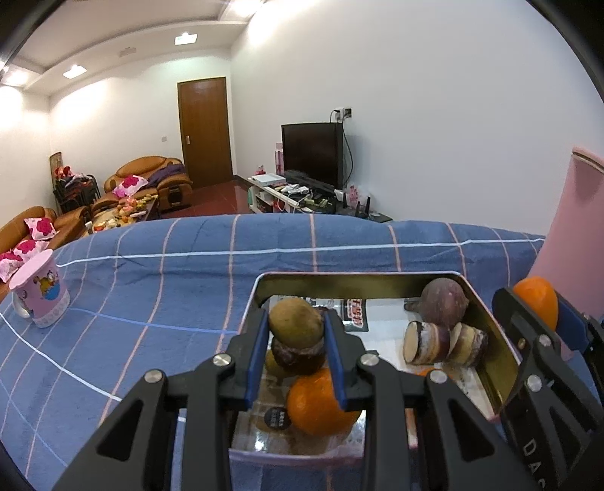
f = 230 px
Which has less clearance from the photo's bottom edge, the brown kiwi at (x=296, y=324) or the orange at (x=313, y=408)? Answer: The orange
If pixel rows were numbered from the bottom of the photo upward, which of the brown kiwi or the orange at (x=313, y=408) would sit on a lower-numbered row? Answer: The orange
